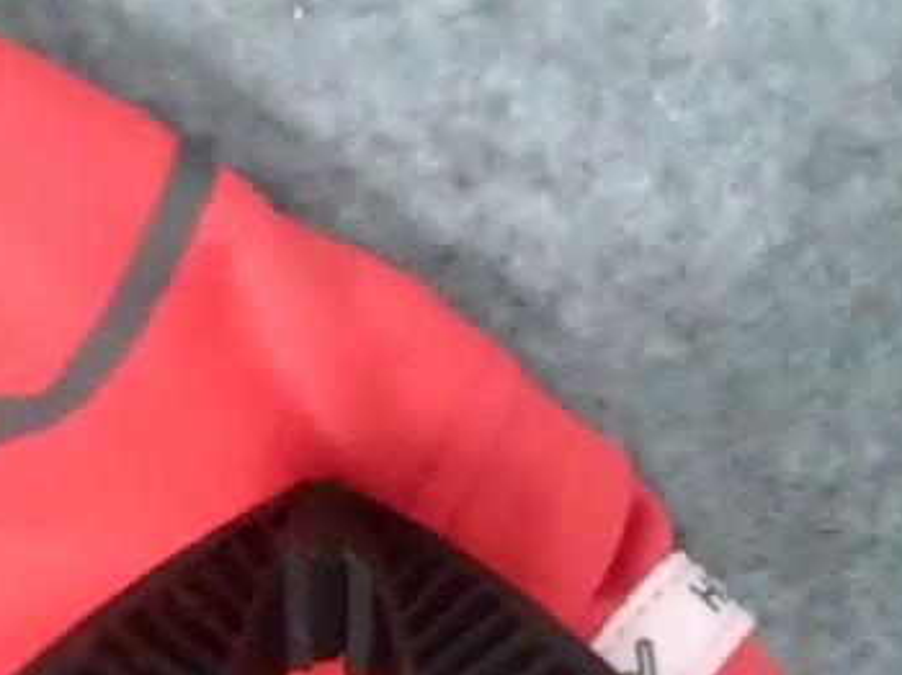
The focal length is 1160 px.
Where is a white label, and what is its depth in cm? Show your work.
Pixel: (679, 632)
Endpoints: (629, 597), (718, 671)
Apparent span = √((718 − 629)² + (671 − 597)²) = 116 px
Actual span ≈ 1.1 cm
Depth = focal length × actual span / apparent span = 1160 × 1.1 / 116 = 11.0 cm
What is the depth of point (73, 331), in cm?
10.3
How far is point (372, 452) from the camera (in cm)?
11.1
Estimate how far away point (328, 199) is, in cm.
11.2
